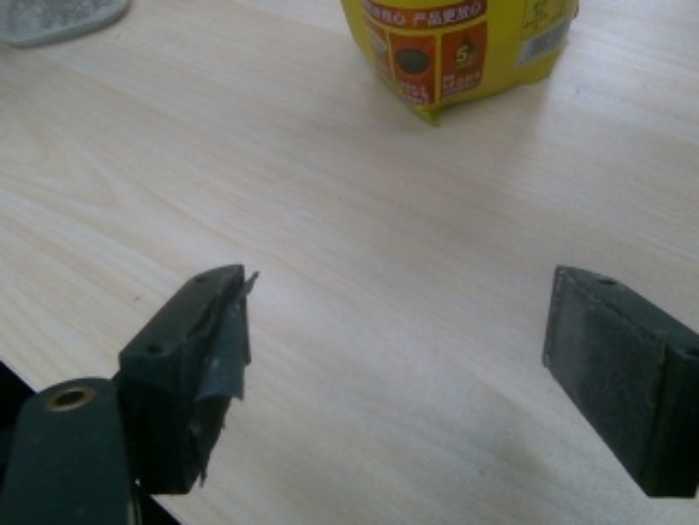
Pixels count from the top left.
Is the yellow pouch at pixel (459, 49) less than 200 millimetres from the camera?
Yes

i need the depth for pixel (156, 145)
(in millimetres) Digits only.
196

Guess how far pixel (160, 92) is from the lens. (in millimetres) Digits only.
215

If I'm looking through this camera, how far away is pixel (516, 53) (millimetres)? Digits only.
168

Which of pixel (673, 469) or pixel (459, 445) is the shorter distance from the camera?
pixel (673, 469)

What's the depth of pixel (317, 283) in this frame (millimetres)? Digits only.
152

